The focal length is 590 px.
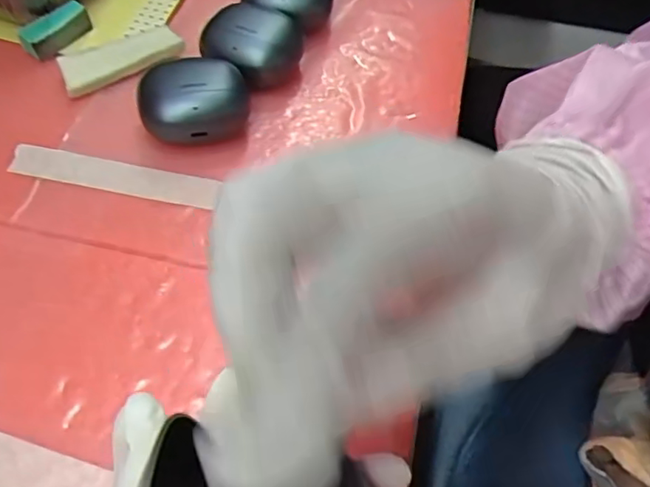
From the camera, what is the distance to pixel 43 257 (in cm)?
26.9

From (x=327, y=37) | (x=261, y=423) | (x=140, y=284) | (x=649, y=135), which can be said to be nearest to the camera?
(x=261, y=423)

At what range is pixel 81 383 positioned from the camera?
23.9cm

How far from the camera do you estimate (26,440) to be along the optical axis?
223mm

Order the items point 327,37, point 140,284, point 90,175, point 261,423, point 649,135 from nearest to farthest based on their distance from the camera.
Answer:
1. point 261,423
2. point 649,135
3. point 140,284
4. point 90,175
5. point 327,37

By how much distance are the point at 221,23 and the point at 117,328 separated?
0.593 feet

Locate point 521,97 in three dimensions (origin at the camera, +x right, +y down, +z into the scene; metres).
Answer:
(0.091, -0.068, 0.272)

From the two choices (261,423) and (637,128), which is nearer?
(261,423)

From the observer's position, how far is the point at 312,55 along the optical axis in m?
0.360

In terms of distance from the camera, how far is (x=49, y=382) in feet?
0.779

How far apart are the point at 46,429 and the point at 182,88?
0.170m

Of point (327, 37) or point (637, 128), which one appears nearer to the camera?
point (637, 128)

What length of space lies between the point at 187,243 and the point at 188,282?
0.022m

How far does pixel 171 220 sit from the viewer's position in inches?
11.27

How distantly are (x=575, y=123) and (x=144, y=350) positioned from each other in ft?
0.638

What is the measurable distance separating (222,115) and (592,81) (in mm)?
172

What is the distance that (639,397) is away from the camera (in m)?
0.234

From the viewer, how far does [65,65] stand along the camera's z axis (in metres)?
0.327

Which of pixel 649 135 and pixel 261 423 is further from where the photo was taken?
pixel 649 135

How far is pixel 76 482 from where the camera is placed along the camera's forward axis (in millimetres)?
216

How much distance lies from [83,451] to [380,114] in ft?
0.757

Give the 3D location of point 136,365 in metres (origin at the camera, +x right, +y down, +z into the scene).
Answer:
(-0.079, 0.051, 0.244)

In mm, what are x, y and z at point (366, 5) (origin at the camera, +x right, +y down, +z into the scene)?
(28, -161, 397)
